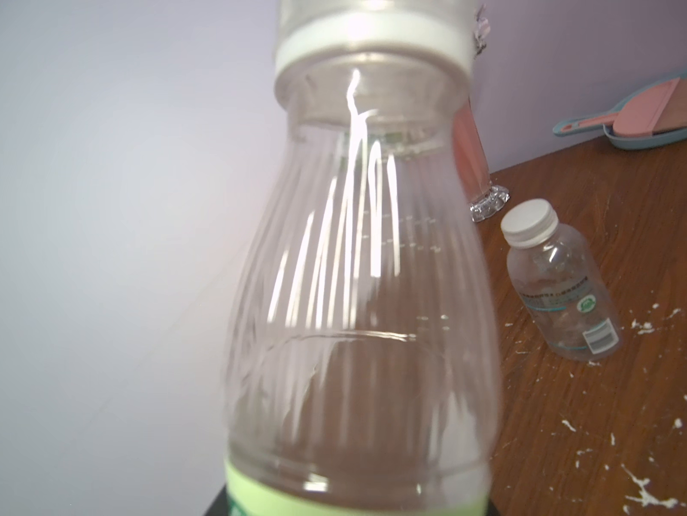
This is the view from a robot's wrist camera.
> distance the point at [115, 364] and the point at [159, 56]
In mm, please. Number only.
487
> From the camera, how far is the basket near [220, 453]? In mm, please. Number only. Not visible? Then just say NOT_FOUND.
NOT_FOUND
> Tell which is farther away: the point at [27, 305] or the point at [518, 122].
point at [518, 122]
